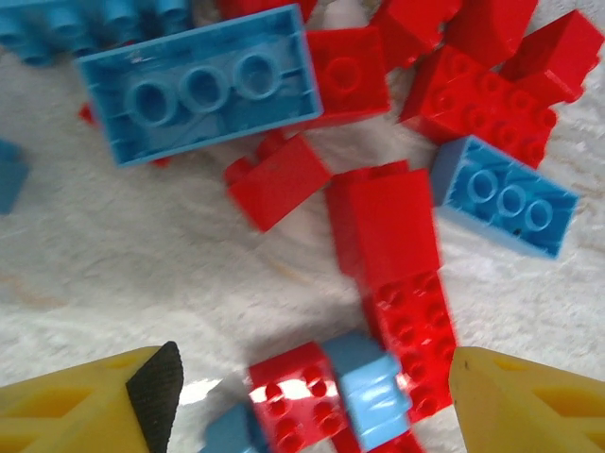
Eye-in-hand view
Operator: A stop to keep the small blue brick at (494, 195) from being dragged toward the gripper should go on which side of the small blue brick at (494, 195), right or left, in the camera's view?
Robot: Left.
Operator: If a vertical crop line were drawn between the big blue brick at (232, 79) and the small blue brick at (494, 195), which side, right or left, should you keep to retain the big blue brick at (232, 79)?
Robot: Left.
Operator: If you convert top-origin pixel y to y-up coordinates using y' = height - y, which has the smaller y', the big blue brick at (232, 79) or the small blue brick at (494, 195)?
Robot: The small blue brick.
